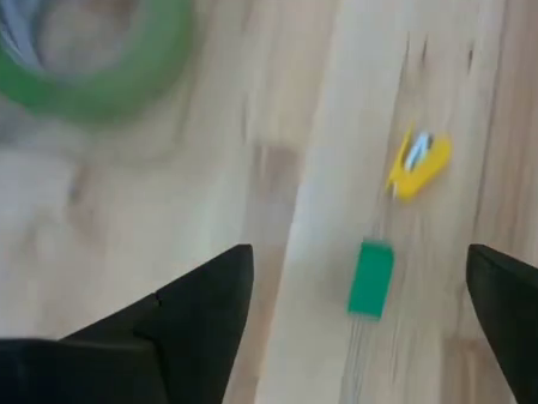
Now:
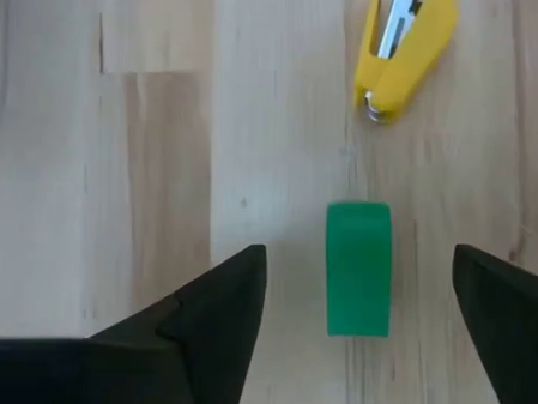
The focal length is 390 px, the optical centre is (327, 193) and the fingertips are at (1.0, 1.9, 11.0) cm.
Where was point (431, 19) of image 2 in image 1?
[437, 153]
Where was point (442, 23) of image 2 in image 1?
[442, 156]
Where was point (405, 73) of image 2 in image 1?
[417, 178]
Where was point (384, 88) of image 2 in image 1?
[404, 184]
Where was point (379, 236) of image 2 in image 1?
[386, 263]
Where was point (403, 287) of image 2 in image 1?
[393, 292]
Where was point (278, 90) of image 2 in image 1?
[343, 169]
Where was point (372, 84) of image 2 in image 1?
[398, 180]
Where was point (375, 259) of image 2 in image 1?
[383, 275]
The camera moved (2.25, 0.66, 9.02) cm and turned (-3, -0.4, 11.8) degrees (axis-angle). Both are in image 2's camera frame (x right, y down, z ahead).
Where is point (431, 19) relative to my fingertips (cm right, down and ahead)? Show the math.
Match in image 1: (437, 153)
Lens distortion: small
Without the rotation = (437, 153) rotated by (3, 0.4, -11.8) degrees = (428, 110)
Shift in y = 110 - 19 = 91 px
Pixels from centre = 110 - 193 = -83 px
Depth = (focal length * move down - pixels from centre * move ahead) / shift = (390 * 0.66 - (-83) * 9.02) / 91 = (257.4 - (-748.66)) / 91 = 1006.06 / 91 = 11.1 cm
Right of the camera = (x - centre x) * depth / focal length = (431 - 327) * 11.1 / 390 = 3.0 cm
Down from the camera = (y - centre y) * depth / focal length = (19 - 193) * 11.1 / 390 = -5.0 cm
Offset = (right, down, depth) - fingertips = (3.0, -5.0, 11.1) - (1.0, 1.9, 11.0) = (2.0, -6.9, 0.1) cm
Would the fingertips close on that exact spot? no
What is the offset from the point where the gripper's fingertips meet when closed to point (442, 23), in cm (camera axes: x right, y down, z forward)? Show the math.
Match in image 1: (442, 156)
Lens distortion: small
Without the rotation = (442, 156) rotated by (3, 0.4, -11.8) degrees = (434, 112)
Shift in y = 112 - 23 = 89 px
Pixels from centre = 112 - 193 = -81 px
Depth = (focal length * move down - pixels from centre * move ahead) / shift = (390 * 0.66 - (-81) * 9.02) / 89 = (257.4 - (-730.62)) / 89 = 988.02 / 89 = 11.1 cm
Right of the camera = (x - centre x) * depth / focal length = (442 - 327) * 11.1 / 390 = 3.3 cm
Down from the camera = (y - centre y) * depth / focal length = (23 - 193) * 11.1 / 390 = -4.8 cm
Offset = (right, down, depth) - fingertips = (3.3, -4.8, 11.1) - (1.0, 1.9, 11.0) = (2.3, -6.7, 0.1) cm
Would the fingertips close on that exact spot? no
